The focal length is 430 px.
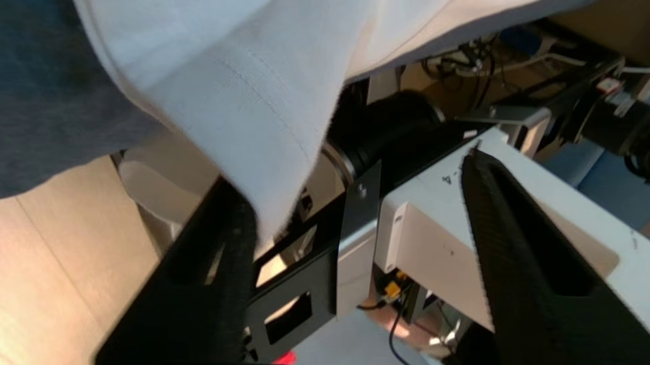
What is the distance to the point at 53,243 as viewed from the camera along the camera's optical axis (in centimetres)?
91.3

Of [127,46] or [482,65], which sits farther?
[482,65]

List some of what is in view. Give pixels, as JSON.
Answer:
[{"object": "garment", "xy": [237, 97]}]

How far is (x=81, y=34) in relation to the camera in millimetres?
136

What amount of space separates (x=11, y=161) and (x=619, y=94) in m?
0.728

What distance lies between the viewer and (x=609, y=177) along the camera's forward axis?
5.233ft

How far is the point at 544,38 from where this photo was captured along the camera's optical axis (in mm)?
1416

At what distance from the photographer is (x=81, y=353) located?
1.230 metres

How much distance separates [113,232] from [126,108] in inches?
37.05

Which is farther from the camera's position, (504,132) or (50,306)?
(50,306)

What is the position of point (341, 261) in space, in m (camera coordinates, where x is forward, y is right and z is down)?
(0.423, 0.016, 0.077)

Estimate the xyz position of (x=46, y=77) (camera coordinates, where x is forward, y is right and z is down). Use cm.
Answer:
(14.0, -8.9, -3.4)

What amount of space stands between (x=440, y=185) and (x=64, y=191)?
2.431ft

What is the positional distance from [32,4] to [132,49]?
0.028 meters

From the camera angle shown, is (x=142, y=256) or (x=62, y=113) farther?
(x=142, y=256)

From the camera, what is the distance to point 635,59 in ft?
3.951

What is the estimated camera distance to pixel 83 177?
2.822 ft

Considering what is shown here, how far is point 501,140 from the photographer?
51.1 cm
